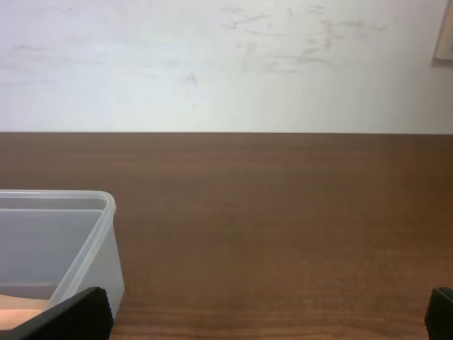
Q: Looking at the gripper, is the container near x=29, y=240 off to its left or its right?
A: left
Q: Would moving the gripper 39 centimeters in its pointing direction leave it still before the container? True or false?
A: False
